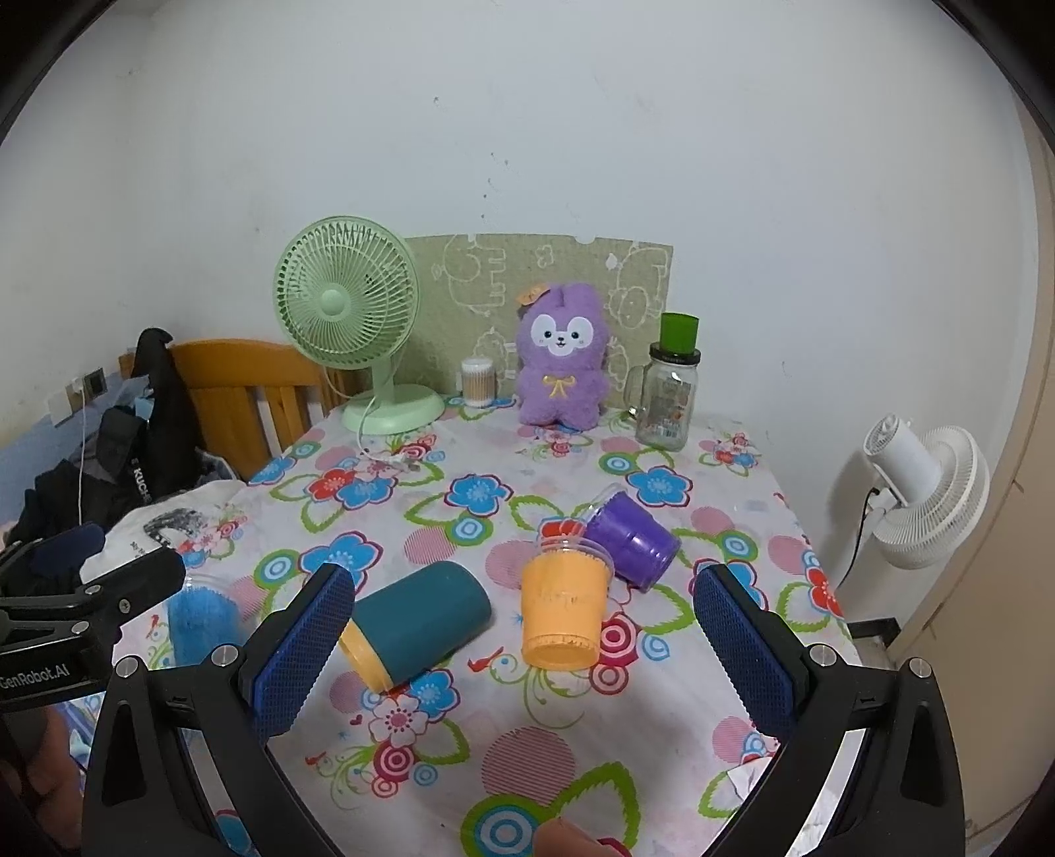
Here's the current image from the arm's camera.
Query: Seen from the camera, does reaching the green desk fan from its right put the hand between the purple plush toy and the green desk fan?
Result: Yes
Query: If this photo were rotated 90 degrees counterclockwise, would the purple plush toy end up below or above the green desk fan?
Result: Above
